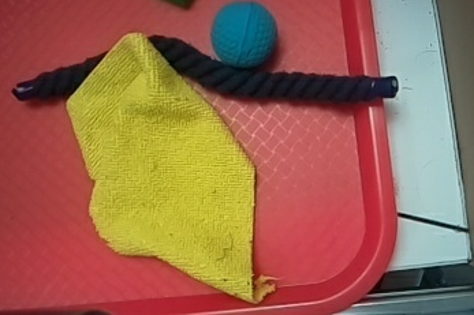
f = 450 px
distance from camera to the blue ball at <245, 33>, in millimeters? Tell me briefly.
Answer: Seen from the camera, the blue ball at <245, 33> lies at a depth of 265 mm.
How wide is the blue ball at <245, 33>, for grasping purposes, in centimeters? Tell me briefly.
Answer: The estimated width of the blue ball at <245, 33> is 3.9 cm.
